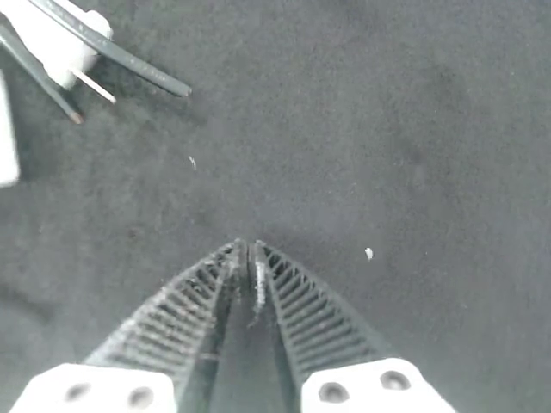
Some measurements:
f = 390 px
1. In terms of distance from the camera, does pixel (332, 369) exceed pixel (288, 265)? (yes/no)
no
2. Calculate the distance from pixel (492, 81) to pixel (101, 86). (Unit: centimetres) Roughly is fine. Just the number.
15
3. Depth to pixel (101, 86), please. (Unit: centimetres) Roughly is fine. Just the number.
13
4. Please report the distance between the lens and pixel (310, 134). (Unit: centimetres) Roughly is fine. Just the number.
14
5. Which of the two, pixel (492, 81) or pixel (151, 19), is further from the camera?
pixel (492, 81)
